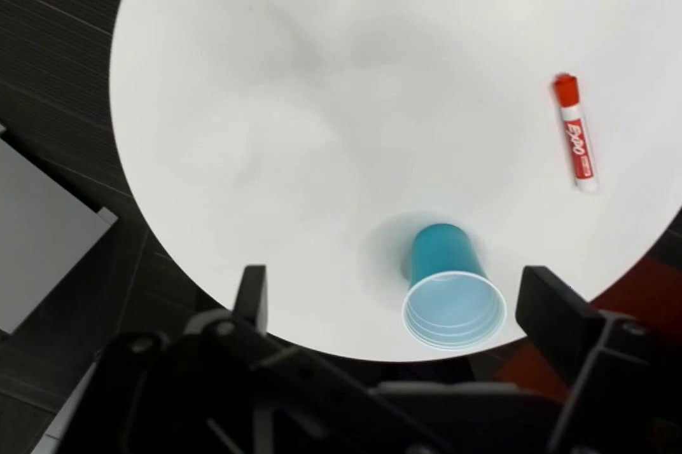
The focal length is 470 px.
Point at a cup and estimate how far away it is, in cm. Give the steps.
Location: (453, 301)
Endpoints: (413, 242), (473, 344)
Span in the image = sqrt((473 - 413)^2 + (344 - 242)^2) = 118 px
True span: about 12.4 cm
Depth = focal length * true span / span in the image = 470 * 12.4 / 118 = 49.4 cm
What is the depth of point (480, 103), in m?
0.454
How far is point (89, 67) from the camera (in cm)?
125.0
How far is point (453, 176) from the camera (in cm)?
49.4
